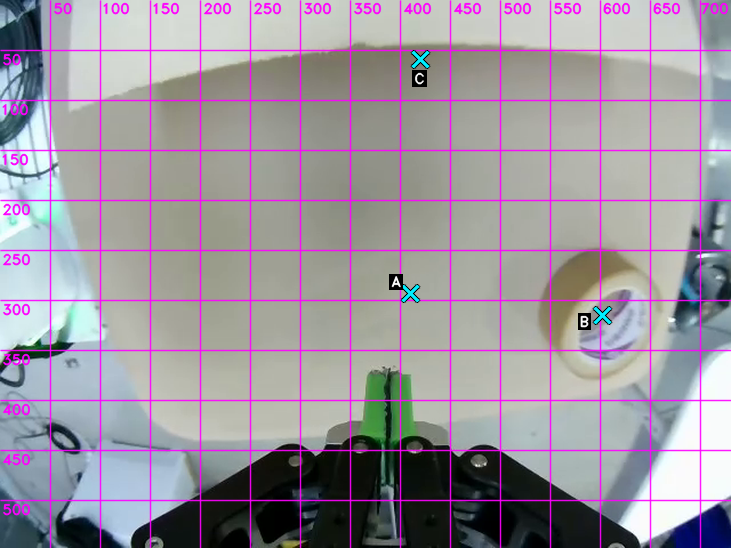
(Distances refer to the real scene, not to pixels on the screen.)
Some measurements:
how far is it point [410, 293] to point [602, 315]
18.2 cm
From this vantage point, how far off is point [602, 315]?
34.0 cm
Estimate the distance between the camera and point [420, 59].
26.9 cm
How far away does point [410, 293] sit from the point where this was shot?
35.2 cm
